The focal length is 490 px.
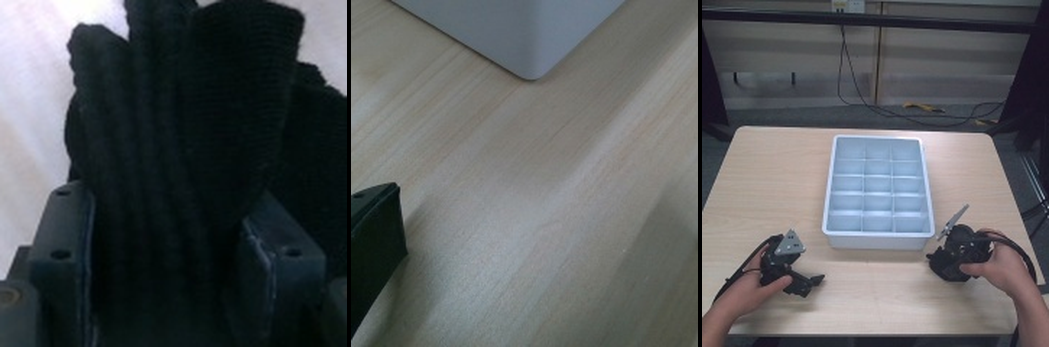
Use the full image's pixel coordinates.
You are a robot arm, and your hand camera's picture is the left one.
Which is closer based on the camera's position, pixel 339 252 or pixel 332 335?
pixel 332 335

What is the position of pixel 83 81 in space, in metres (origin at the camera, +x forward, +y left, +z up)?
(0.094, 0.018, 0.018)

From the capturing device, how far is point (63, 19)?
4.97 inches

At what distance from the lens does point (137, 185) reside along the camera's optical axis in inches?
3.60

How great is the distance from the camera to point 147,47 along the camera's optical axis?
3.73 inches

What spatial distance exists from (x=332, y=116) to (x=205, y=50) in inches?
1.32

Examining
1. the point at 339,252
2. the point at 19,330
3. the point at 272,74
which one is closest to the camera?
the point at 19,330

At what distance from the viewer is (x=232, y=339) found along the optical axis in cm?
9.2

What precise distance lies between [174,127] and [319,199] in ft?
0.130

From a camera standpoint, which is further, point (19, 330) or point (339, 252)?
point (339, 252)

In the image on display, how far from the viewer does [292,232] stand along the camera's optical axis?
0.084m

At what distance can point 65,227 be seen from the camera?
0.082 metres

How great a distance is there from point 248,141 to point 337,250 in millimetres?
40

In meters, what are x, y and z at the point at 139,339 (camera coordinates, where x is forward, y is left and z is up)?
(0.091, 0.007, -0.032)

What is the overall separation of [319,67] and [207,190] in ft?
0.201

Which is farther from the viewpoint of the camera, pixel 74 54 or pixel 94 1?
pixel 94 1

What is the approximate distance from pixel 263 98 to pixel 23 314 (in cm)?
5.5

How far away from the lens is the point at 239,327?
0.285 feet

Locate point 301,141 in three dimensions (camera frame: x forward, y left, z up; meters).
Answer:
(0.110, -0.027, 0.007)

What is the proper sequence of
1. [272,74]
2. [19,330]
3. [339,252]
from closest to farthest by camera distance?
[19,330] < [272,74] < [339,252]

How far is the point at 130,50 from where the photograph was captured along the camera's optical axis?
0.095 meters

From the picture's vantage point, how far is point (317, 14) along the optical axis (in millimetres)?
134
